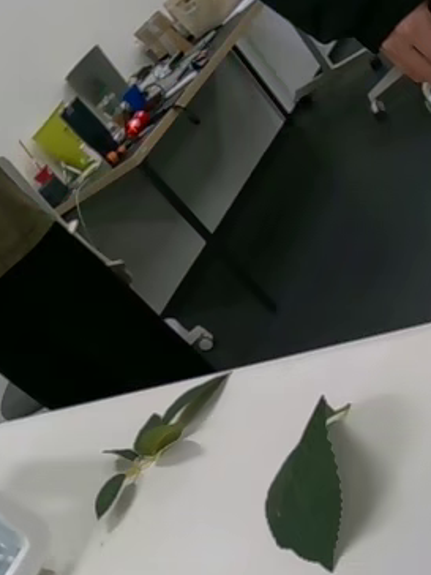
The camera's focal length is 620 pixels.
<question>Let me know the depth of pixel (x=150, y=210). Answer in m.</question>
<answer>Close to 2.809 m.</answer>
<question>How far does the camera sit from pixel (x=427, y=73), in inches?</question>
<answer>I'd say 22.4 in.</answer>
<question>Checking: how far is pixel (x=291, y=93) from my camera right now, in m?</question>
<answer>That's 3.529 m.</answer>
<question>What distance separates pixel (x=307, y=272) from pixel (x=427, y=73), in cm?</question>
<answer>roughly 166.2 cm</answer>
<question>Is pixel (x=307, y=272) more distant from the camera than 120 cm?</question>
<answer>yes</answer>
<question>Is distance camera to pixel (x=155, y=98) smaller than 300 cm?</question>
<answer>yes</answer>
